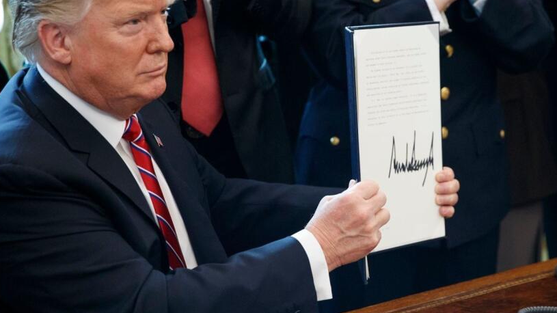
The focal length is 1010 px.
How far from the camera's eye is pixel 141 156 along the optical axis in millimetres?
2009

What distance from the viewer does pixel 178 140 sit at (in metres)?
2.21

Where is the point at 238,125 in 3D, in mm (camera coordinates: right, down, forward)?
(-101, -80, 2588)

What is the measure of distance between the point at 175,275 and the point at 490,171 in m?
1.24

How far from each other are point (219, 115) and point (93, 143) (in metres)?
0.76

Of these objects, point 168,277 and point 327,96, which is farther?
point 327,96

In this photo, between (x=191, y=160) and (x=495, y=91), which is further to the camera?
(x=495, y=91)

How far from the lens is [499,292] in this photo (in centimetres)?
209

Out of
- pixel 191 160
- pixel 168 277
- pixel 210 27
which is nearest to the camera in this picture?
pixel 168 277

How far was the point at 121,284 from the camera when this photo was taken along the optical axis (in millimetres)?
1677

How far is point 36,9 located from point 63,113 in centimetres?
19

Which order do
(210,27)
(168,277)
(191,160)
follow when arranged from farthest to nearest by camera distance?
1. (210,27)
2. (191,160)
3. (168,277)

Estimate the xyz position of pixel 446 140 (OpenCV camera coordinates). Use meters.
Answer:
(0.45, -0.04, 2.66)

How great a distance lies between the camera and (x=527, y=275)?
2.20 metres

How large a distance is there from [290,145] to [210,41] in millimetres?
377

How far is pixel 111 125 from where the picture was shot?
1.94 m

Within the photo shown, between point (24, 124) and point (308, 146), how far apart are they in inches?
43.1

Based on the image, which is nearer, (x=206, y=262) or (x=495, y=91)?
(x=206, y=262)

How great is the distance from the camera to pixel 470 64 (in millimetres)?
2685

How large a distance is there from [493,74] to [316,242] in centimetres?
110

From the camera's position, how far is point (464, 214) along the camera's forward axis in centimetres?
267

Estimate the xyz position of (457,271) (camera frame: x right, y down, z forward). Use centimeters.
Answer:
(48, 31, 269)

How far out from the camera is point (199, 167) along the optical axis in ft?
7.48
